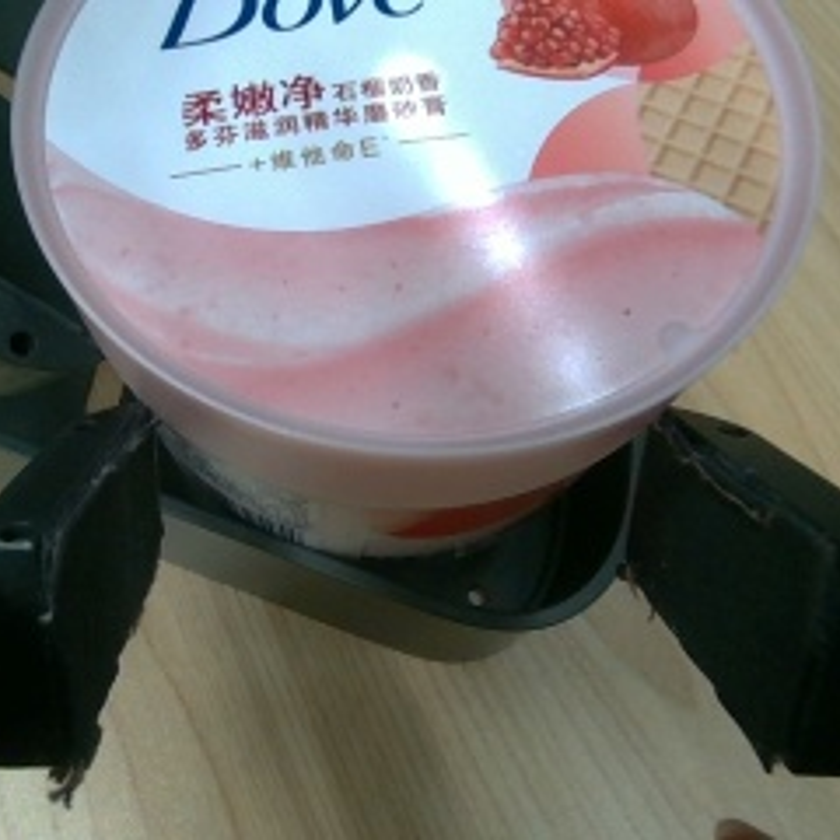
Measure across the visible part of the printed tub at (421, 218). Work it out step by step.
True span ≈ 8.1 cm
Edge pixels: (64, 278), (785, 278)
Span in pixels = 785 − 64 = 721 px
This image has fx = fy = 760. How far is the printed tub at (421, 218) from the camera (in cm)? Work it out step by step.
Depth = focal length × true span / span in pixels = 760 × 8.1 / 721 = 8.5 cm
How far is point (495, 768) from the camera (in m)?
0.153
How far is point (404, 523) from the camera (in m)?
0.107
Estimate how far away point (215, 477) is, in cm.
9.6
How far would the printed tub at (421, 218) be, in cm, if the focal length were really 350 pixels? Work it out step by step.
Depth = focal length × true span / span in pixels = 350 × 8.1 / 721 = 3.9 cm
